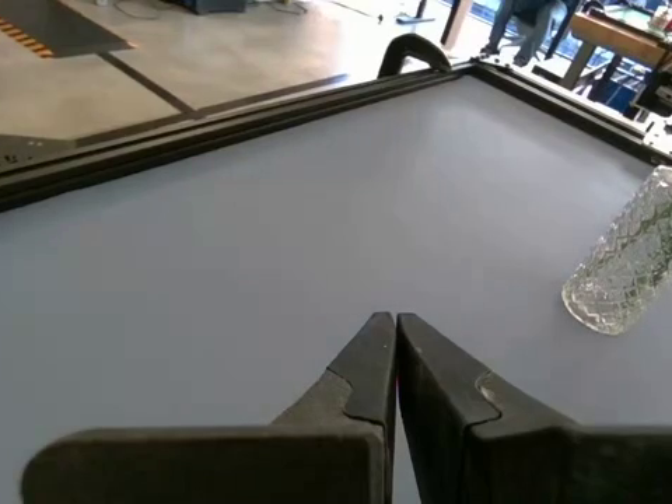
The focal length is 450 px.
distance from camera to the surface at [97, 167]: 0.321 m
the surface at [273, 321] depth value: 0.268 m
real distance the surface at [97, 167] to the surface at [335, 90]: 0.288 m
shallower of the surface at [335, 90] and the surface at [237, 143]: the surface at [237, 143]
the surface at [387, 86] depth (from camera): 0.570 m
